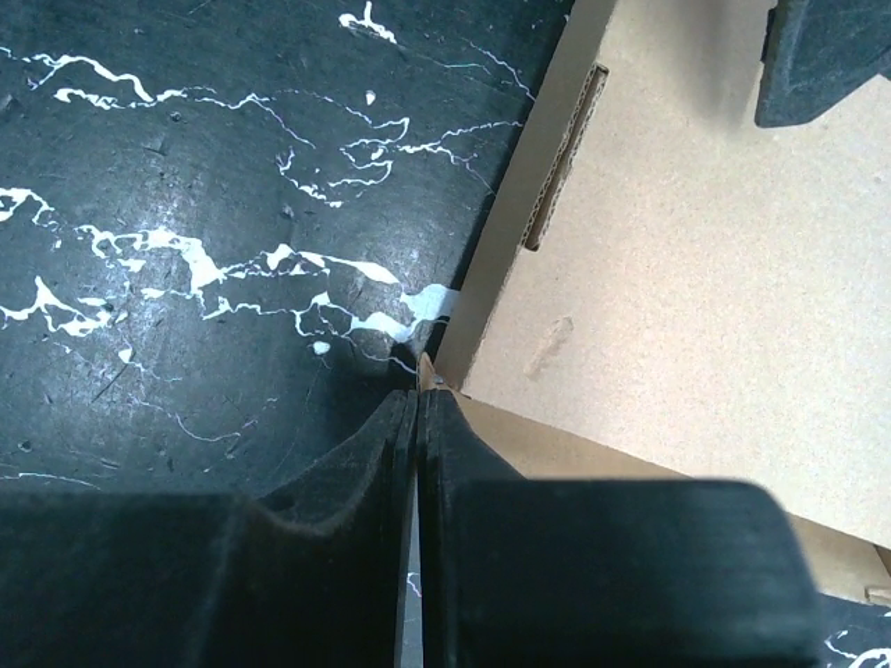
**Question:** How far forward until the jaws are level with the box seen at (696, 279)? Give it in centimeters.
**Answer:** 2.5 cm more.

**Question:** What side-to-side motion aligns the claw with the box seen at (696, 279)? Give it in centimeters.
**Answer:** Approximately 7.7 cm right.

